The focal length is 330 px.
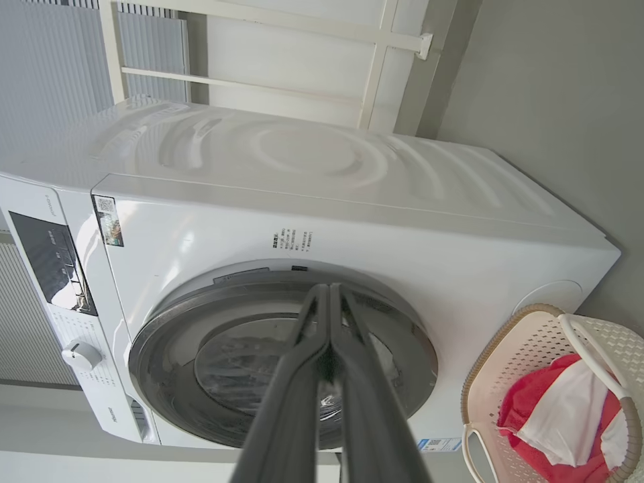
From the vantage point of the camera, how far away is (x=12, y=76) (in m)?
1.015

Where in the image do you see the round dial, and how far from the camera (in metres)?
(80, 354), 0.503 metres

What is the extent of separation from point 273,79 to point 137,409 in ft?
3.440

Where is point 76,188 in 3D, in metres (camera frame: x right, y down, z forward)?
(-0.283, -0.061, 0.371)

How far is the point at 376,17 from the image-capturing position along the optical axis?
105.8 cm

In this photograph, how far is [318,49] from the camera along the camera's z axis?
1098 millimetres

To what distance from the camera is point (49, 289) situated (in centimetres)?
45.5

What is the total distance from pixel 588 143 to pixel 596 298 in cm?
24.6

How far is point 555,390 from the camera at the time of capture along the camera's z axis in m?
0.431

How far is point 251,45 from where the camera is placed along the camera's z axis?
1086 mm

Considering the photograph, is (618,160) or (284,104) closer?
(618,160)

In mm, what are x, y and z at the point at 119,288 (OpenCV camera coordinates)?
(-278, 65, 446)

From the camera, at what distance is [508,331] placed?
488 mm

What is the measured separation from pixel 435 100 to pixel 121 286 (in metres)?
0.980

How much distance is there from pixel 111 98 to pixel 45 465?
1.760 meters

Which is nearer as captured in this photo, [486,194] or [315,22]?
[486,194]

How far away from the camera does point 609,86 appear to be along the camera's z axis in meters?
0.490

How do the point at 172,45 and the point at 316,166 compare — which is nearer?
the point at 316,166
